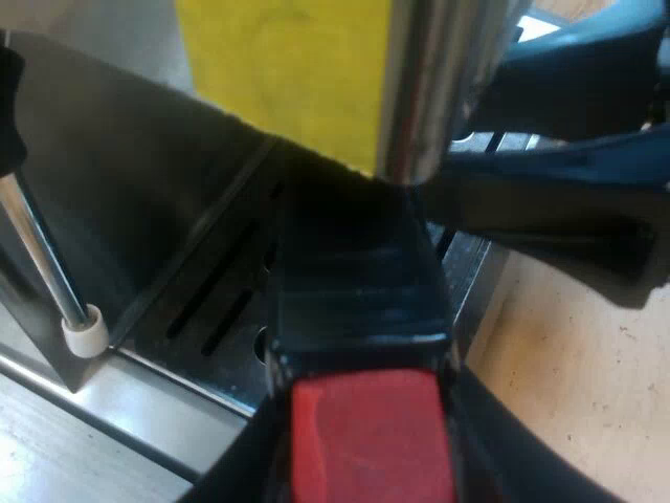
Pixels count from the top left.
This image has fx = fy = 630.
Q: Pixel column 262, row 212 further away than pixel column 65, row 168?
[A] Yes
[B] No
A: A
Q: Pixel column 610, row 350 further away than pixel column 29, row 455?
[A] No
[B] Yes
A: B
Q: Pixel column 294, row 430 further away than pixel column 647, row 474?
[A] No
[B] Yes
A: A
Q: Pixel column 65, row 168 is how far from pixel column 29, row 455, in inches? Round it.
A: 4in
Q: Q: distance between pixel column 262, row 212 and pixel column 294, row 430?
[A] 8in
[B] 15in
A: A
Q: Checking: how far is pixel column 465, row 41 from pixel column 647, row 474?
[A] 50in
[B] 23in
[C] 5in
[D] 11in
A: D
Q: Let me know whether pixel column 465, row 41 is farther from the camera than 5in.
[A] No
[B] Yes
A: A
